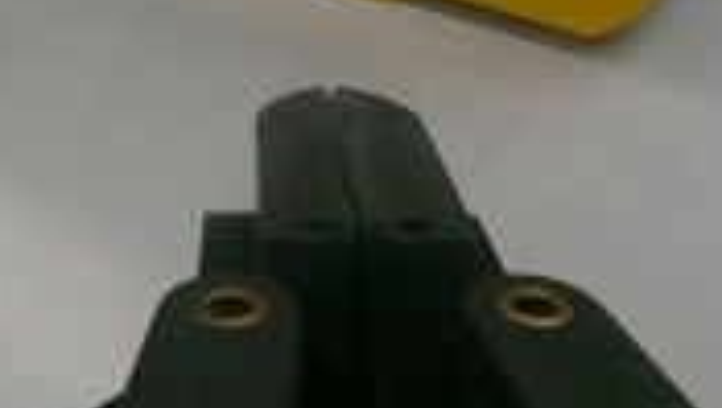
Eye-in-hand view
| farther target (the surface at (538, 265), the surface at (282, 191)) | surface at (538, 265) |
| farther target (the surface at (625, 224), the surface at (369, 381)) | surface at (625, 224) |
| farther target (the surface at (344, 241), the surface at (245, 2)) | surface at (245, 2) |
